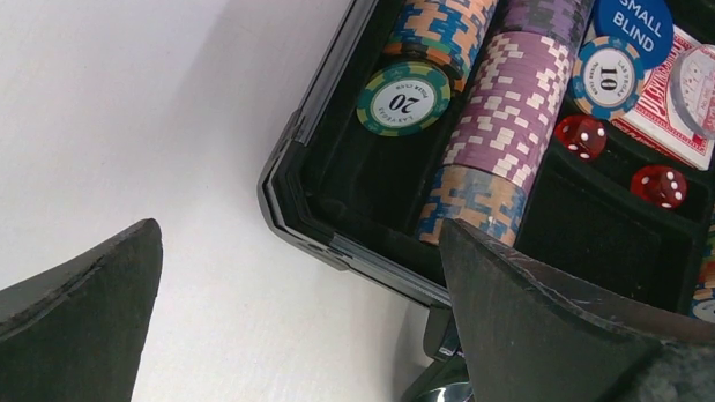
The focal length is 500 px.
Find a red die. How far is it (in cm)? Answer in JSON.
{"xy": [658, 183], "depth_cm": 24.7}
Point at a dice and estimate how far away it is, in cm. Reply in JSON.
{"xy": [580, 133], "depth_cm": 23.6}
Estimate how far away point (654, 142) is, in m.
0.252
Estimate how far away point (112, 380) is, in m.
0.111
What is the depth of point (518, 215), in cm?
19.7
